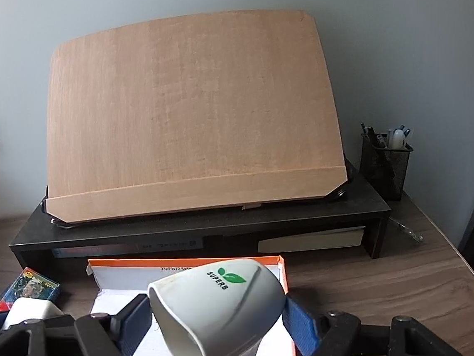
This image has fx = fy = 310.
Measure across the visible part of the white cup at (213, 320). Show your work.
Actual size ≈ 5.6 cm
Endpoints: (164, 339), (285, 294)
Size in pixels = sqrt((285 - 164)^2 + (339 - 294)^2) = 129 px
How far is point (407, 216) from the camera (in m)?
0.437
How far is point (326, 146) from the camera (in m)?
0.359
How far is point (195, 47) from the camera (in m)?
0.362
